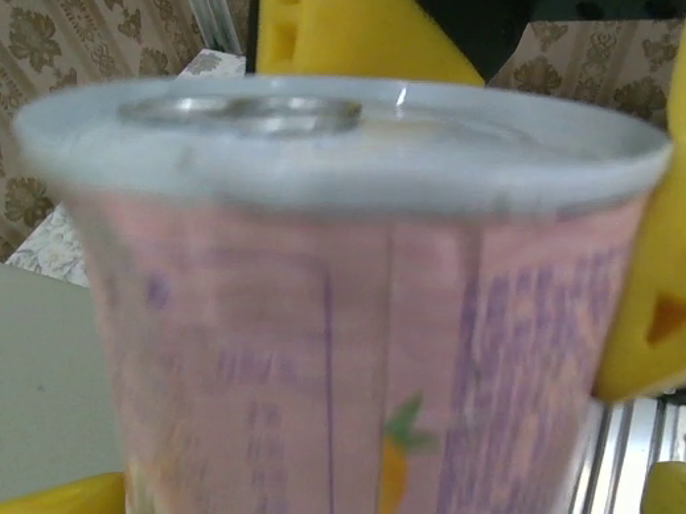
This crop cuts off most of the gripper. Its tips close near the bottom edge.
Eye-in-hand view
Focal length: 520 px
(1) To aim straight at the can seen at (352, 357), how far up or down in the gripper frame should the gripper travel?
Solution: In the tool frame, the up-or-down offset from the tool line to the can seen at (352, 357) is 4.6 cm up.
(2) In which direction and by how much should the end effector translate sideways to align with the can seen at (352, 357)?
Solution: To line the gripper up with the can seen at (352, 357), it needs to move 0.5 cm to the left.
